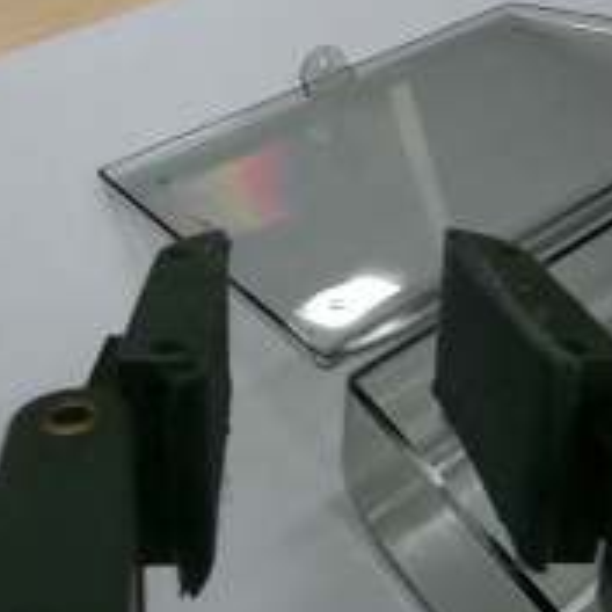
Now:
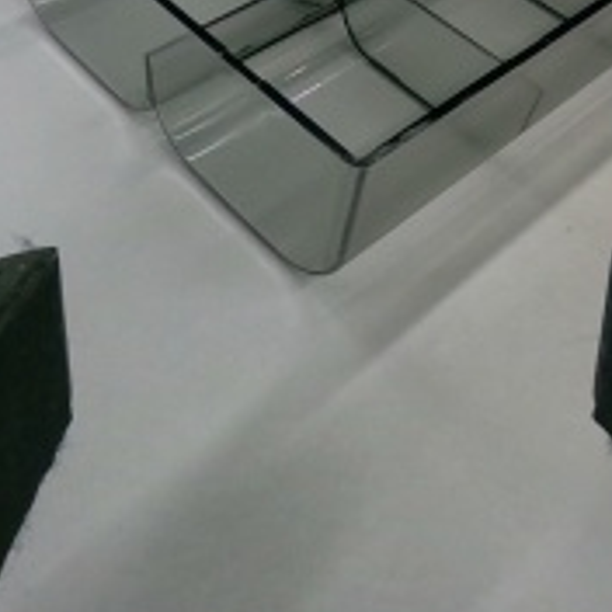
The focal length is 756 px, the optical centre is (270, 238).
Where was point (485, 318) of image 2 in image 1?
out of view
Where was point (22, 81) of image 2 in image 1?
out of view
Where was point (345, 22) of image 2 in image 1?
out of view
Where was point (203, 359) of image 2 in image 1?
out of view
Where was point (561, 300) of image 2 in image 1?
out of view
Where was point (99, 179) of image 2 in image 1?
out of view
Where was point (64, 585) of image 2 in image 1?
out of view
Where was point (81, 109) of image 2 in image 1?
out of view
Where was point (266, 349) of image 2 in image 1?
out of view
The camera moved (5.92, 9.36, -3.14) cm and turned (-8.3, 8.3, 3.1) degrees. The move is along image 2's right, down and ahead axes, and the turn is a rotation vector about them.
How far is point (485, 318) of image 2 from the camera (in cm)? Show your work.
In image 1: out of view, so can't triangulate
Estimated depth ≈ 15.7 cm
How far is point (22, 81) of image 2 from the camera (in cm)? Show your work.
In image 1: out of view, so can't triangulate
Estimated depth ≈ 18.9 cm
